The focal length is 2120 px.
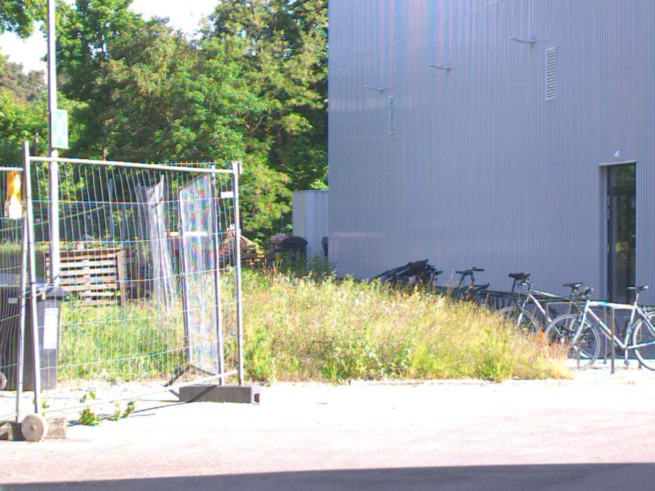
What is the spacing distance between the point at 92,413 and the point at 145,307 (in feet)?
27.7

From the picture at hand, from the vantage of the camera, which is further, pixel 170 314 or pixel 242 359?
pixel 170 314

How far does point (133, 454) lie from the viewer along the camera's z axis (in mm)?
14225

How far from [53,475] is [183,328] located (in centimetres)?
982

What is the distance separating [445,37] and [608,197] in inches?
597

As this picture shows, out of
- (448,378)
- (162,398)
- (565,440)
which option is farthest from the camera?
(448,378)

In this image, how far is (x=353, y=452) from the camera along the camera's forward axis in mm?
14128

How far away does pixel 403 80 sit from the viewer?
211 feet

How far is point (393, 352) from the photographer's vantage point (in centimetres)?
2209

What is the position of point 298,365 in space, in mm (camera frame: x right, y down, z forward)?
(-300, 1238, 21883)

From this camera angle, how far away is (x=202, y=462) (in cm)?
1377

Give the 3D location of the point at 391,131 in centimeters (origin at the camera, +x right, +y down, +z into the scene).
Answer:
(200, -350, 6581)

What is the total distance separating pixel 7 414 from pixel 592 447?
494 centimetres

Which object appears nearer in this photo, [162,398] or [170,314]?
[162,398]

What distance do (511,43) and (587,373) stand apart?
30617 mm

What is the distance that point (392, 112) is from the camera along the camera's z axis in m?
65.8

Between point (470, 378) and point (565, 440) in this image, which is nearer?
point (565, 440)

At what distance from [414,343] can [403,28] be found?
42.8 meters

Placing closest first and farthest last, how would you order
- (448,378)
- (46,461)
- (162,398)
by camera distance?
1. (46,461)
2. (162,398)
3. (448,378)

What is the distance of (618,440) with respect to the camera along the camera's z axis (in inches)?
591

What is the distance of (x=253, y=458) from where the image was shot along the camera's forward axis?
13857 millimetres

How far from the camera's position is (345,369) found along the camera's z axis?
21992 millimetres

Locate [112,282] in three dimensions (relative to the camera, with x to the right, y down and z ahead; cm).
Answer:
(-305, 52, 3008)
